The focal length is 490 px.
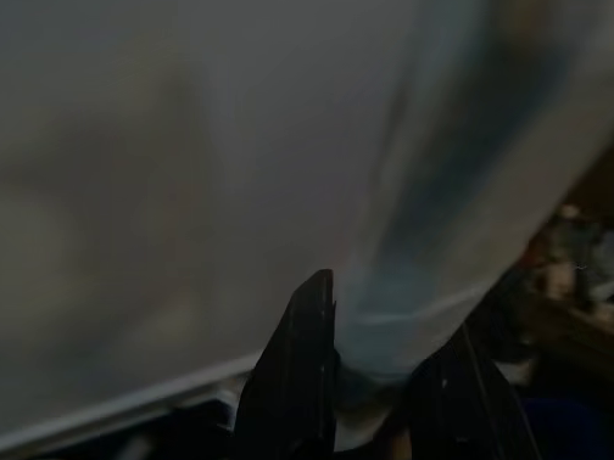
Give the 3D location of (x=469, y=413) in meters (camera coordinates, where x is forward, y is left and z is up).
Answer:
(0.066, -0.022, -0.025)

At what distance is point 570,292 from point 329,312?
0.746m

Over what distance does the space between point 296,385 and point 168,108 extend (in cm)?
18.0

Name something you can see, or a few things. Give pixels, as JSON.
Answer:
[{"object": "broom", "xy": [425, 242]}]

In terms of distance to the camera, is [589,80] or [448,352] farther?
[448,352]

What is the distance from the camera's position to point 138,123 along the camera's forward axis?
22.1 cm

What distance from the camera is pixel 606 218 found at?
0.773m

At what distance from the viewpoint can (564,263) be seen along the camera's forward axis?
28.50 inches

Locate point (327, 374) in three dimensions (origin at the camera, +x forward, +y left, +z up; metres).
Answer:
(0.068, -0.003, -0.020)

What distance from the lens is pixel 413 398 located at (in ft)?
0.244

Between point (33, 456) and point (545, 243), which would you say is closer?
point (33, 456)

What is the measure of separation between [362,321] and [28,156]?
0.197 m

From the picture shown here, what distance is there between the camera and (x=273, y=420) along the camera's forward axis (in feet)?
0.215

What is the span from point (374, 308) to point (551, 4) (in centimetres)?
4.0

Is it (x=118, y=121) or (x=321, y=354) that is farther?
(x=118, y=121)

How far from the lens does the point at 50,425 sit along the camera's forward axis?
505mm

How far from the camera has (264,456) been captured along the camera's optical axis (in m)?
0.063

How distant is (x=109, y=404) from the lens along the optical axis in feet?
1.699
